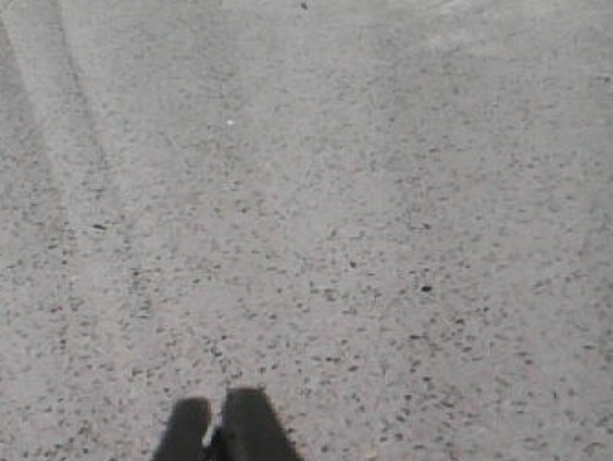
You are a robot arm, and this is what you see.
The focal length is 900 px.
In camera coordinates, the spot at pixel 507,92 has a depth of 15.9 inches.
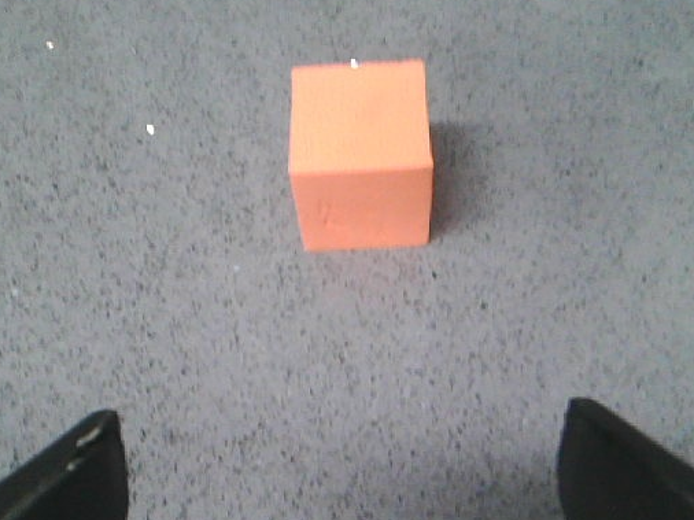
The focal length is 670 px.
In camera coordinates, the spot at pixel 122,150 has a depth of 14.6 inches.
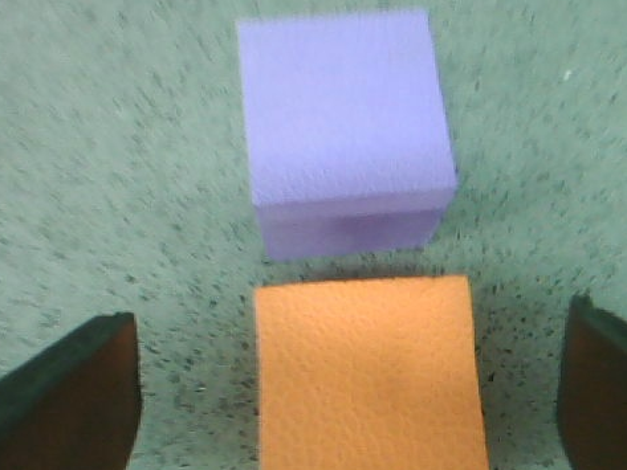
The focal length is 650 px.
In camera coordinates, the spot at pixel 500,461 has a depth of 8.6 inches.
